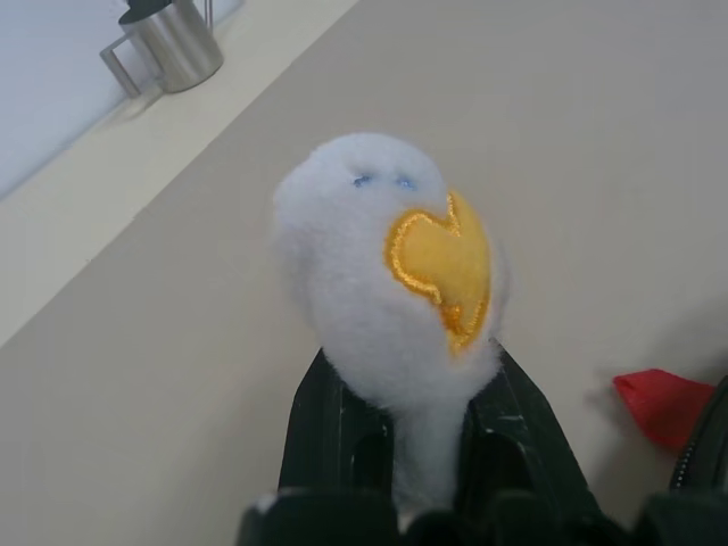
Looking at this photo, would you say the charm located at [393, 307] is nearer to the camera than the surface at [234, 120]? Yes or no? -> yes
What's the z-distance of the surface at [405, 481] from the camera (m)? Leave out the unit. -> 0.068
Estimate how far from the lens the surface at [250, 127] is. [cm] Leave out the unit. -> 35.6
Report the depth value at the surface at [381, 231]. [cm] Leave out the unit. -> 6.4
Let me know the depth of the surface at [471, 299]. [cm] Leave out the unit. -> 6.6
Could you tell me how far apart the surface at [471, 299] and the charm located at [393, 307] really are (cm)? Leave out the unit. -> 1.3
